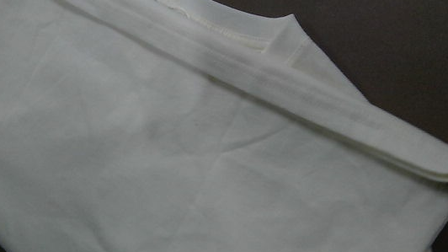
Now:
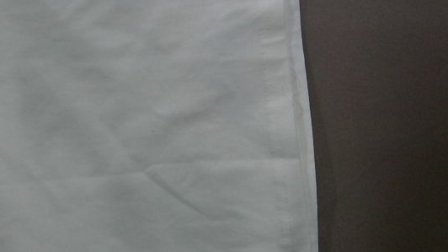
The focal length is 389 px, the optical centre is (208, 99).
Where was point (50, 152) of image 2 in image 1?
[23, 115]
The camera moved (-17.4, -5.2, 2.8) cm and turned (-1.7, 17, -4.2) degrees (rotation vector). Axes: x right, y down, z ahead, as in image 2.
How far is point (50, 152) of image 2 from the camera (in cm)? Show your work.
Same point in image 1: (23, 115)
Lens distortion: small
Without the rotation = (23, 115) rotated by (1.7, -17, 4.2) degrees = (-148, 84)
Parallax in x = -148 − 50 = -198 px
Pixels from centre = -148 − 208 = -356 px
Depth = (focal length × move right − pixels from centre × move ahead) ÷ parallax = (389 × (-17.4) − (-356) × 2.8) ÷ (-198) = (-6768.6 − (-996.8)) ÷ (-198) = -5771.8 ÷ (-198) = 29.2 cm
